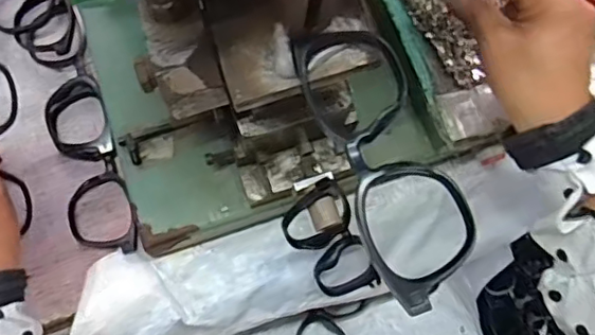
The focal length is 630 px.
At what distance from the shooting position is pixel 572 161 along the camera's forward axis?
13.91 inches

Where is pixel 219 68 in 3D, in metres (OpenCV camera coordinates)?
(-0.038, -0.049, 0.304)

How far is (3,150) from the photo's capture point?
1.527 ft

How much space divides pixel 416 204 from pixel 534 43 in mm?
168

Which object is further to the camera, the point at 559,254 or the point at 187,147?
the point at 187,147

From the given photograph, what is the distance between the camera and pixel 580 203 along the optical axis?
35.8cm

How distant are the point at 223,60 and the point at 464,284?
0.442 m

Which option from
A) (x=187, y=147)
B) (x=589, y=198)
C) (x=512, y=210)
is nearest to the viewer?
(x=589, y=198)

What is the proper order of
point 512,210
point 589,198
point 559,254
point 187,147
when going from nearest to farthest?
point 589,198
point 559,254
point 187,147
point 512,210

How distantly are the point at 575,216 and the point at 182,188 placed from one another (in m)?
0.245

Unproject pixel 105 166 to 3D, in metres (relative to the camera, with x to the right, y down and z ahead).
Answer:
(-0.145, -0.001, 0.467)

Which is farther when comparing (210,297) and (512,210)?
(512,210)

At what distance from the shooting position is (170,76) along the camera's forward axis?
0.295m

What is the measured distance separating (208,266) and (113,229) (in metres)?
0.076

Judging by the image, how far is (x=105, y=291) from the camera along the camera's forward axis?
430mm

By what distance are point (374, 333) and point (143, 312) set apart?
0.216 meters

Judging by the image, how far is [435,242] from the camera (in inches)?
19.38

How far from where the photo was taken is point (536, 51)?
34.9cm

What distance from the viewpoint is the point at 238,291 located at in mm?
454

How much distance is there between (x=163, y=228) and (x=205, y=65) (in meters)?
0.158

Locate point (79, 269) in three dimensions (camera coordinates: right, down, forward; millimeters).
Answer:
(-158, 74, 454)

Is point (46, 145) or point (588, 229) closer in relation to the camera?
point (588, 229)

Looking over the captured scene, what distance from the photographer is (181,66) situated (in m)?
0.295
